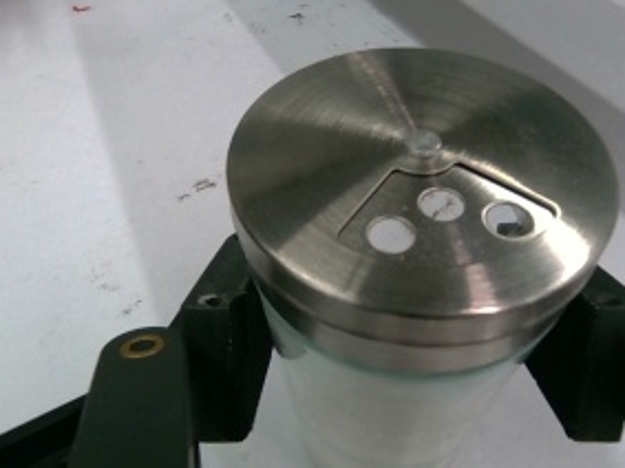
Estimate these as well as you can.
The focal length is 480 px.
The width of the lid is 3.7 centimeters.
